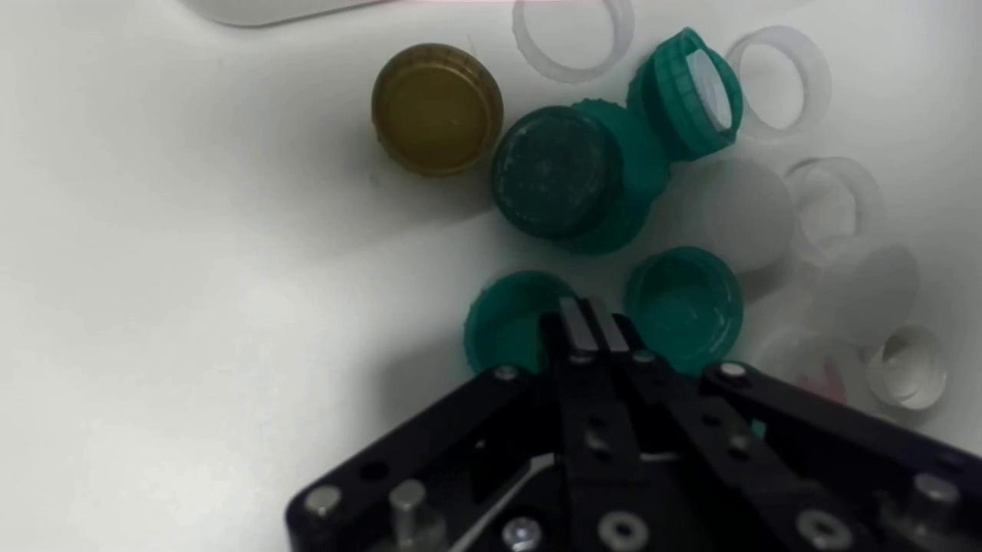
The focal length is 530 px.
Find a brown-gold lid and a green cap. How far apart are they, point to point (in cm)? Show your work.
Brown-gold lid: at (438, 108), depth ~ 16.3 cm
Green cap: at (666, 104), depth ~ 16.5 cm
Gap across the image ~ 7.2 cm
Depth gap = 16.5 - 16.3 = 0.2 cm
Total distance = sqrt(gap across the image**2 + depth gap**2) = sqrt(7.2**2 + 0.2**2) = 7.2 cm
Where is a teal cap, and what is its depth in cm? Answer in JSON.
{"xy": [683, 301], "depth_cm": 18.1}
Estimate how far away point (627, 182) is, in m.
0.160
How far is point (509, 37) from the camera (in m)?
0.179
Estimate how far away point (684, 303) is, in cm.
18.1
